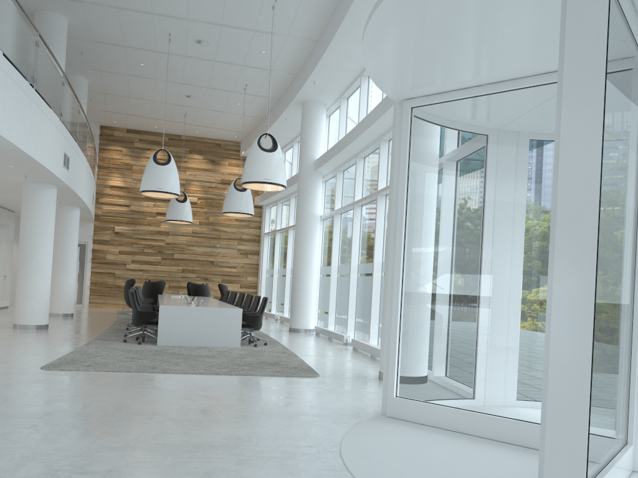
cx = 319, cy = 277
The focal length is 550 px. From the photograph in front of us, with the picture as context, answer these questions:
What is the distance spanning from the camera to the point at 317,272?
50.9 feet

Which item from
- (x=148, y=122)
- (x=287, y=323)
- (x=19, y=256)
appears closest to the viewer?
(x=19, y=256)

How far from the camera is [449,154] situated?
516cm

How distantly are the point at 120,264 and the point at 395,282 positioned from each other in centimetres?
1710

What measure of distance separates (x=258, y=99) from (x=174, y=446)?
13995mm

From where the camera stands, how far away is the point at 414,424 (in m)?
5.13

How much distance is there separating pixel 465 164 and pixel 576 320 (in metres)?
2.92

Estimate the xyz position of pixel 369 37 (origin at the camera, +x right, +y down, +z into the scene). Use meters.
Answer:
(0.38, -1.80, 4.15)

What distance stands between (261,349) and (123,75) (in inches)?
372

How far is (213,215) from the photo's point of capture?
21297 mm

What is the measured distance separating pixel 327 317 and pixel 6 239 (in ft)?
34.2

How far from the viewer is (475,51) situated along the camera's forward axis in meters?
4.29

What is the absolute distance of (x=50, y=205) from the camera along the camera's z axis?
11.7m

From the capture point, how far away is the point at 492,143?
193 inches

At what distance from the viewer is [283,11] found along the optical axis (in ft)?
36.3

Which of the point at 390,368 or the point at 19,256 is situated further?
the point at 19,256

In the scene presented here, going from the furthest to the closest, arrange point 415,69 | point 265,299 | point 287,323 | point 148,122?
point 148,122 → point 287,323 → point 265,299 → point 415,69

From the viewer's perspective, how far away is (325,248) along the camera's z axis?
15.2m

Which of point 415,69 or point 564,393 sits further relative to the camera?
point 415,69

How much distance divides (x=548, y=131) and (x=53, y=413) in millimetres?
4878

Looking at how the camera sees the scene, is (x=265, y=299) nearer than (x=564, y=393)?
No

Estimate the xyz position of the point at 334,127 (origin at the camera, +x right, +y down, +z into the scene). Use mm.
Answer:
(432, -4063, 15016)

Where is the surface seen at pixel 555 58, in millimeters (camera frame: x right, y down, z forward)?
(1848, -1714, 4318)
